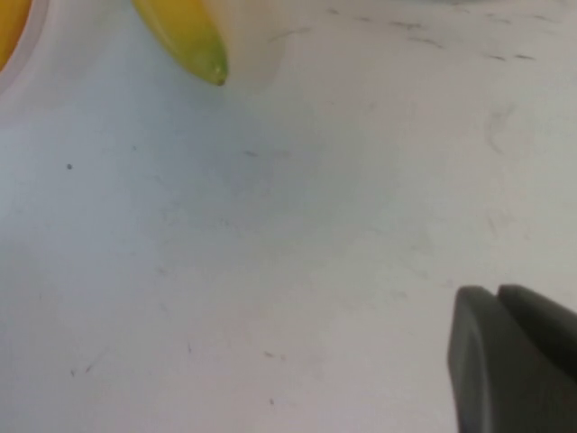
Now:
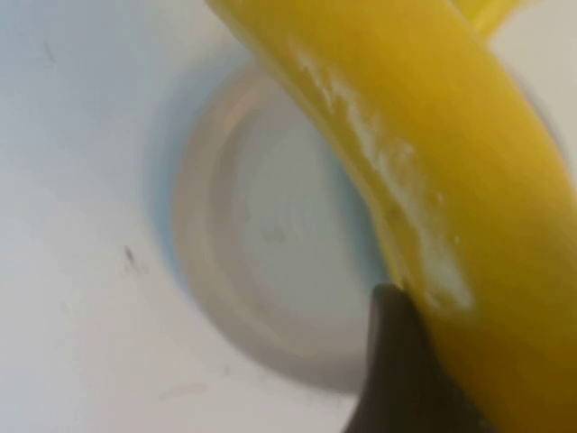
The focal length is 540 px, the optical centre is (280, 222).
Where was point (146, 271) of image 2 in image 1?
out of view
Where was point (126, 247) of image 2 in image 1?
out of view
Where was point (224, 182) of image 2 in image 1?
out of view
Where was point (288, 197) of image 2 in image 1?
out of view
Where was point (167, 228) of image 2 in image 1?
out of view
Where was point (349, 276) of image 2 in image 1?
out of view
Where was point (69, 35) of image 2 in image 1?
out of view
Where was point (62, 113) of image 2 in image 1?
out of view
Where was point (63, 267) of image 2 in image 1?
out of view
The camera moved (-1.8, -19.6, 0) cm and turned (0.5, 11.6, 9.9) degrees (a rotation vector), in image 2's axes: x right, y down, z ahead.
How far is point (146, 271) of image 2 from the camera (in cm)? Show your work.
Match in image 1: out of view, so can't triangulate
Depth by eye ≈ 28.9 cm
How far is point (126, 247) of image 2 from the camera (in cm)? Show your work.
Match in image 1: out of view, so can't triangulate
Depth by eye ≈ 29.1 cm
